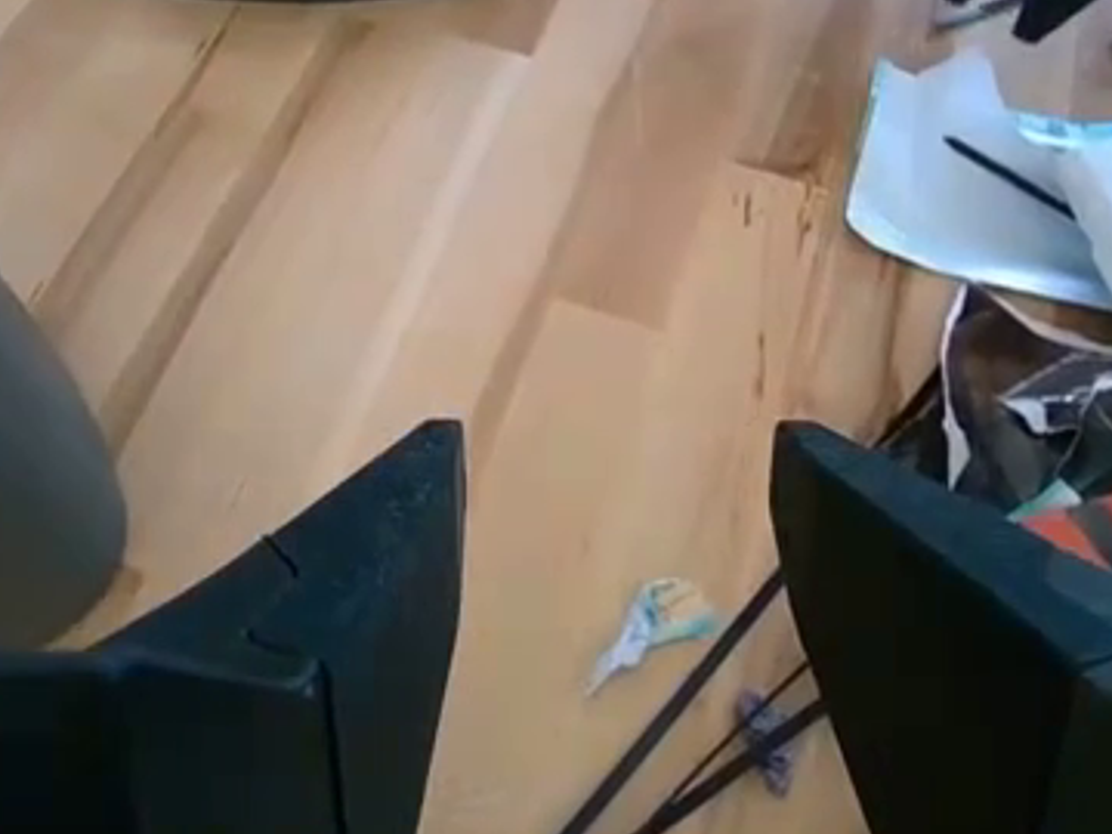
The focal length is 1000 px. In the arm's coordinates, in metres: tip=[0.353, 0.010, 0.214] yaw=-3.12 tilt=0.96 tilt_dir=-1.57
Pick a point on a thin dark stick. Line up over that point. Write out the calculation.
Thin dark stick: pixel (980, 159)
Where the gripper would land: (534, 792)
Offset right in the picture ≈ 0.177 m
Offset up in the picture ≈ 0.219 m
Picture right, in the arm's axes = (cos(yaw), sin(yaw)) = (cos(-3.12), sin(-3.12)) = (-1.000, -0.022)
Picture up, in the arm's axes = (-sin(yaw), cos(yaw)) = (0.022, -1.000)
Move = offset right × picture right + offset up × picture up = 0.177 × (-1.000, -0.022) + 0.219 × (0.022, -1.000) = (-0.172, -0.223) m
Goal = tip + move = (0.353, 0.010) + (-0.172, -0.223) = (0.181, -0.213) m
Distance to move = √((-0.172)² + (-0.223)²) = 0.282 m
Lined up before the move (within 0.02 m)? 0.282 ≥ 0.02, so no
